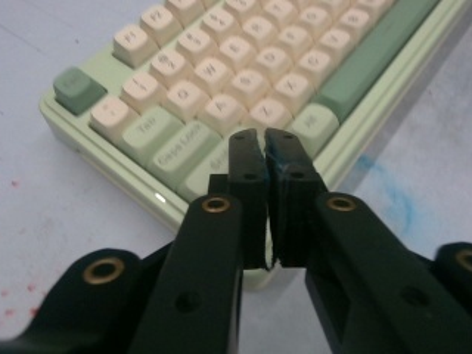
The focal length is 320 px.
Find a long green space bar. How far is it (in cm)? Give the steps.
Location: (372, 56)
Edges: (361, 41), (389, 63)
Size in the image = sqrt((389 - 361)**2 + (63 - 41)**2) = 36 px
Real size ~ 1.8 cm
Distance = focal length * real size / size in the image = 320 * 1.8 / 36 = 16.0 cm
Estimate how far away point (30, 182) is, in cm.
17.2
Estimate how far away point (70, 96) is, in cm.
14.8
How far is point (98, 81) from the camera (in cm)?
16.3
